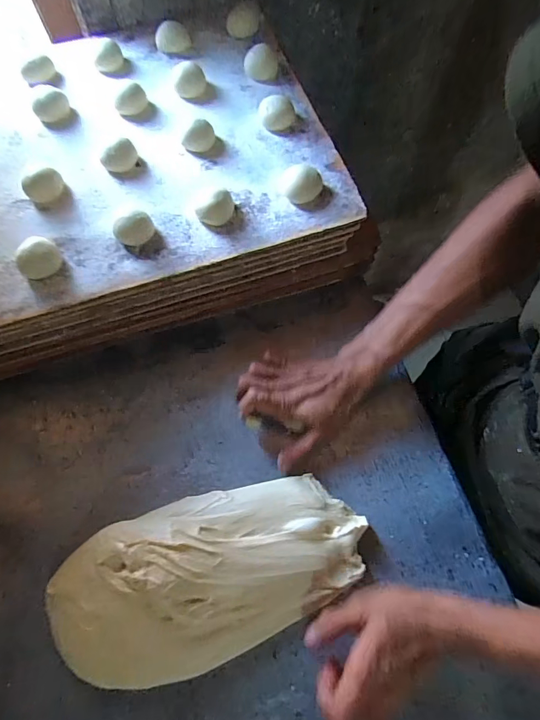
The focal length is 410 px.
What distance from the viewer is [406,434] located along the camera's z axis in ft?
1.556

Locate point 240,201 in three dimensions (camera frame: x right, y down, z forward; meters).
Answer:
(-0.035, -0.183, 0.474)

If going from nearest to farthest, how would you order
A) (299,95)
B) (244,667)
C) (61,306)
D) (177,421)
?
(244,667) → (61,306) → (177,421) → (299,95)

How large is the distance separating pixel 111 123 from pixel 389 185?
0.838 m

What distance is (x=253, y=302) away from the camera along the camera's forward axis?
53.4 centimetres

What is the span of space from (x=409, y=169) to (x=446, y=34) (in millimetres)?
344

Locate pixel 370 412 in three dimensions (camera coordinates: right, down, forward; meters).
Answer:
(0.120, 0.063, 0.489)

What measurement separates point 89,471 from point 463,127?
44.81 inches

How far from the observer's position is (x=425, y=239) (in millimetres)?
1370

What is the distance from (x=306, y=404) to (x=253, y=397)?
0.191ft

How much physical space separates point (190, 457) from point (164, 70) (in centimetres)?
50.8

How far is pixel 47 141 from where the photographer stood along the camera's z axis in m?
0.519

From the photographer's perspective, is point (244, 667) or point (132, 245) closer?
point (244, 667)

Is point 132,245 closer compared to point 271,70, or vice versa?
point 132,245

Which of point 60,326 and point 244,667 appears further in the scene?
point 60,326

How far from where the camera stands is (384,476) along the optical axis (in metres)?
0.454

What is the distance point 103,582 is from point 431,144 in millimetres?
1154

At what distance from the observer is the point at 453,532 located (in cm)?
42.8

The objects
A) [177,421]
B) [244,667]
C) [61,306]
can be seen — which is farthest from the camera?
[177,421]

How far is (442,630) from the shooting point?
13.68 inches

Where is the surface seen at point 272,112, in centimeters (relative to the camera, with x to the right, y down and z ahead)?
(0.3, -30.5, 50.5)

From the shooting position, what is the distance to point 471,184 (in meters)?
1.224

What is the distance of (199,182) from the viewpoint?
0.486 meters
